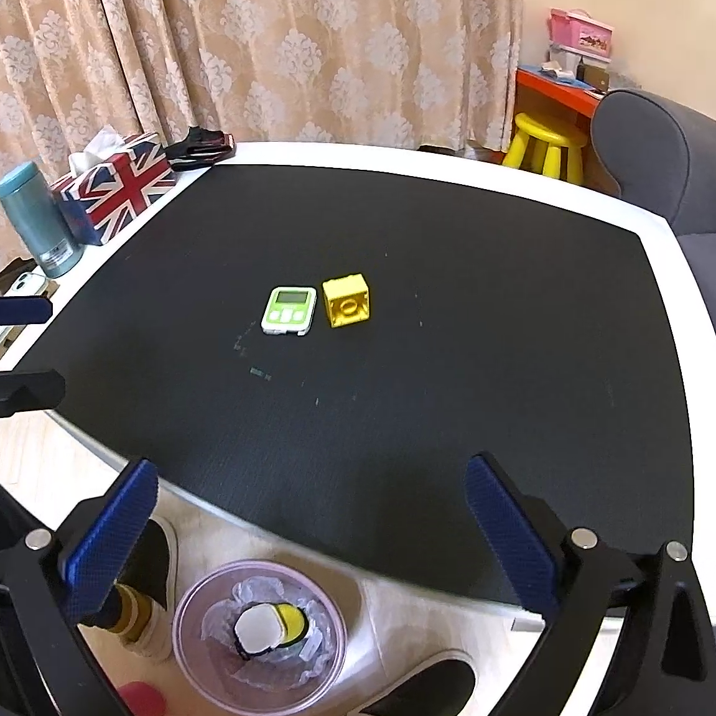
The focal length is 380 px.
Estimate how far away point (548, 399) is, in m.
0.237
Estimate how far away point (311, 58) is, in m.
0.892
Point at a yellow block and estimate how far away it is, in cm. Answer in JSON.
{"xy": [347, 297], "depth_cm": 29.1}
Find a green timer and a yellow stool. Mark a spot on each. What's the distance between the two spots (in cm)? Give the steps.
Green timer: pixel (292, 305), depth ≈ 31.8 cm
Yellow stool: pixel (551, 134), depth ≈ 97.0 cm
Offset across the image ≈ 112.5 cm
Depth offset = 97.0 − 31.8 = 65.2 cm
Straight-line distance = √(offset across the image² + depth offset²) = √(112.5² + 65.2²) = 130.0 cm
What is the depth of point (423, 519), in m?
0.204
